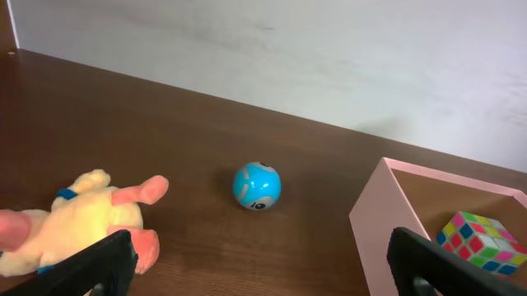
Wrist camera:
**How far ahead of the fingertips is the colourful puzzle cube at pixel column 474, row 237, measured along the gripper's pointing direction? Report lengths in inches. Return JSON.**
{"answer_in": 6.4}

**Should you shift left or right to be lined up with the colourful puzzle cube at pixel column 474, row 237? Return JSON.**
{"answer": "right"}

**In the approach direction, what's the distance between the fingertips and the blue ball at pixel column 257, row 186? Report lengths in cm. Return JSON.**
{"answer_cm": 18.8}

